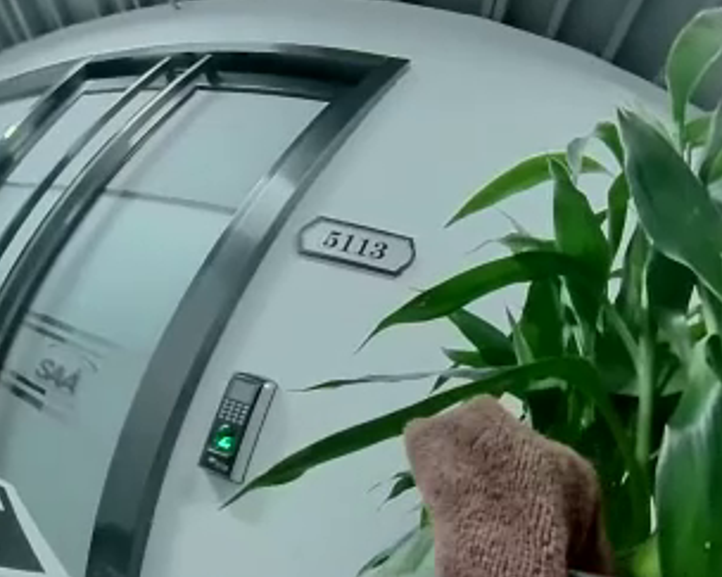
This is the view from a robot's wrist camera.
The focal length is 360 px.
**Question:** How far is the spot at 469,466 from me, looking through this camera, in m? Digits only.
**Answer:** 0.08

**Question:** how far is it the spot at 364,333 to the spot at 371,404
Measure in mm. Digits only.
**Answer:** 145

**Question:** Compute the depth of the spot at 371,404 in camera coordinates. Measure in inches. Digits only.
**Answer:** 25

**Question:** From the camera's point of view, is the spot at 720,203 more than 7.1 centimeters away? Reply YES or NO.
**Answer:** YES

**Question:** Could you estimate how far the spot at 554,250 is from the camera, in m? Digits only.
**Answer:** 0.26

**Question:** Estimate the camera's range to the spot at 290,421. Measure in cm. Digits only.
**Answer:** 65

